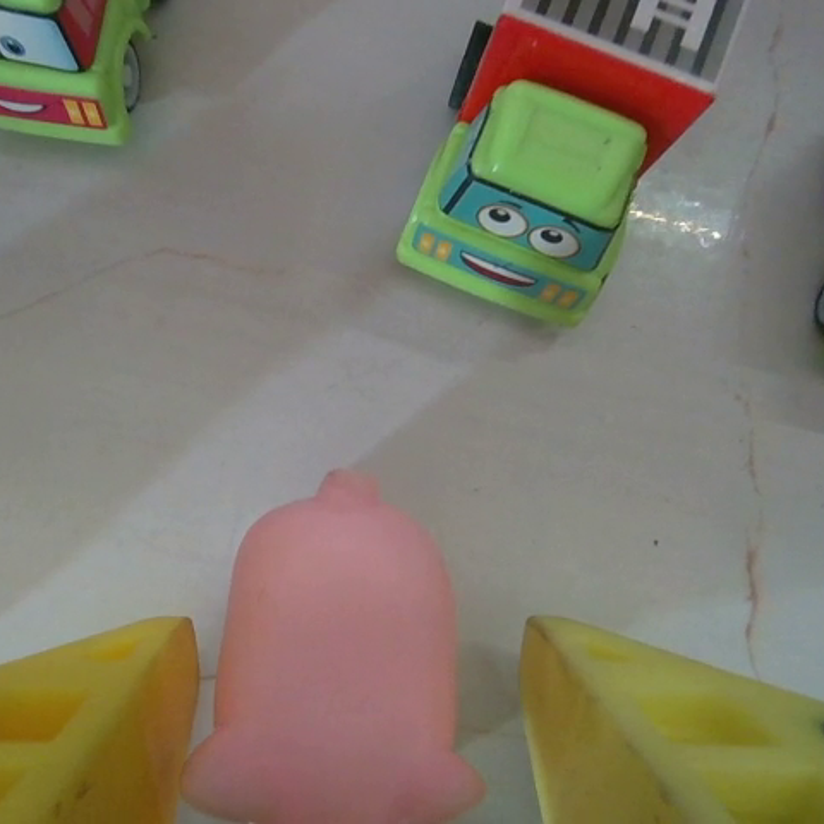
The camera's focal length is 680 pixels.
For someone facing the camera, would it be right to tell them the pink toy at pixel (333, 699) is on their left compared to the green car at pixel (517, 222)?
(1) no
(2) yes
1
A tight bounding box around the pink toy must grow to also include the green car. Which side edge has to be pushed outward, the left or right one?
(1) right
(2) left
1
